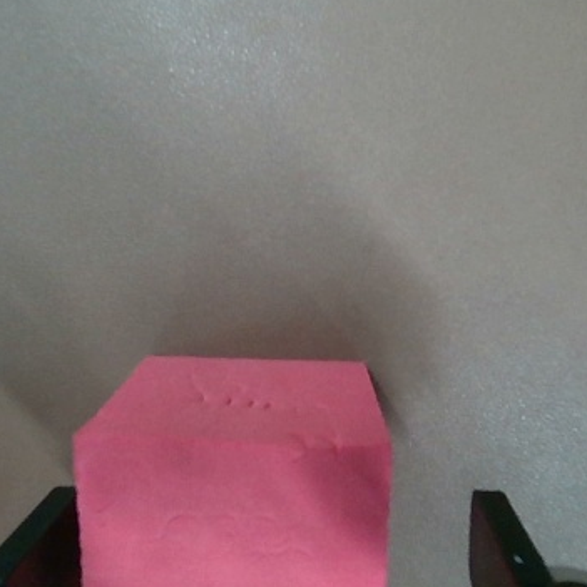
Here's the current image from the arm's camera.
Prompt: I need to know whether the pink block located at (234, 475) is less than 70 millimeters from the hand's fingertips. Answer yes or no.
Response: Yes.

